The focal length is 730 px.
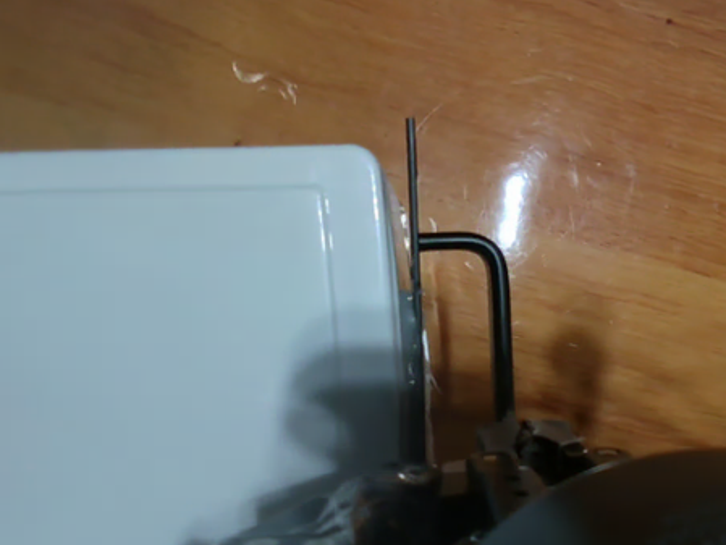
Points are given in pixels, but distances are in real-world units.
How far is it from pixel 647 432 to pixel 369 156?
0.851 ft

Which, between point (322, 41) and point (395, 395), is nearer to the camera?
point (395, 395)

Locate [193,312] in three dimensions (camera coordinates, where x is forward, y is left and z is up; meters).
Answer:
(0.193, 0.044, -0.011)

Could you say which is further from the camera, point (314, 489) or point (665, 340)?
point (665, 340)

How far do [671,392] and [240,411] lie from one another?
265 millimetres

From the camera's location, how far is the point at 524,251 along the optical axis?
38.2 cm

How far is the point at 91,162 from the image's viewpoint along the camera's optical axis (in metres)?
0.20

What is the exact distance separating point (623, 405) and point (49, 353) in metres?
0.28

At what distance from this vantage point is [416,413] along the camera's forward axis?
192mm

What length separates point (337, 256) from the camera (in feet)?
0.62

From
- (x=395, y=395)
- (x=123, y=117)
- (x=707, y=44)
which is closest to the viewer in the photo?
(x=395, y=395)

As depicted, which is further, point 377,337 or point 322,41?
point 322,41

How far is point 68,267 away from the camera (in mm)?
196

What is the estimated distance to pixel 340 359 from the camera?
189 mm

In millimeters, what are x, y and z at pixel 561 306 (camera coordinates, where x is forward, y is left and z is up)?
(379, -104, -18)

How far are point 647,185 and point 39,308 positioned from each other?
0.30 metres

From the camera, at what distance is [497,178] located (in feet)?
1.26

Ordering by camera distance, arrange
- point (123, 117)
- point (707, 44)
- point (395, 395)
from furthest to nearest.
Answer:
point (123, 117) → point (707, 44) → point (395, 395)

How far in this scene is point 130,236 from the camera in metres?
0.19

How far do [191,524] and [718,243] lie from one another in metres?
0.30

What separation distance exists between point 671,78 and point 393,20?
0.15 metres

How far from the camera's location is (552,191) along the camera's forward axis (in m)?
0.38

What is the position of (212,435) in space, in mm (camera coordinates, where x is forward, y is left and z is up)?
(192, 39, -42)
